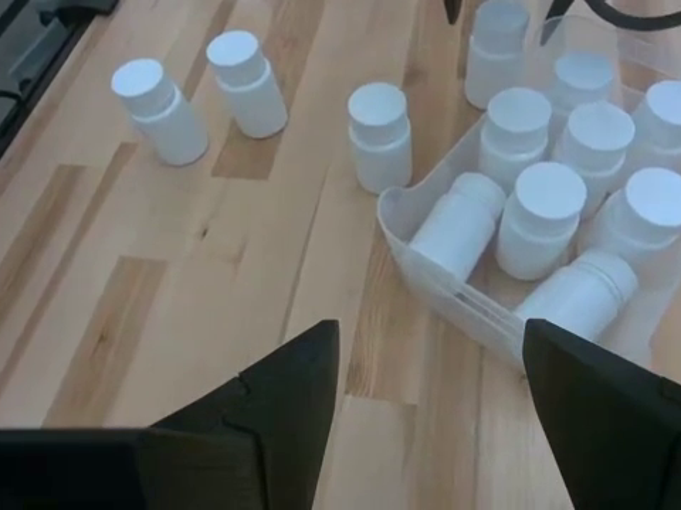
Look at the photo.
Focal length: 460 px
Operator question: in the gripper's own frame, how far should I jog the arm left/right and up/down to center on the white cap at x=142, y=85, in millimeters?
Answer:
left 174 / up 56
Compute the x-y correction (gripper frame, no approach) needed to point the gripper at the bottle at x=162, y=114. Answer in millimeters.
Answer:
left 168 / up 38
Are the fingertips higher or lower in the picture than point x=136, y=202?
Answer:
lower
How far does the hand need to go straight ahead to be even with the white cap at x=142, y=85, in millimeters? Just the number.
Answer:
225
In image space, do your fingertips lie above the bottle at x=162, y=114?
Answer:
no
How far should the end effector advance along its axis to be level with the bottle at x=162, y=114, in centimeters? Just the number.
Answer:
23.4
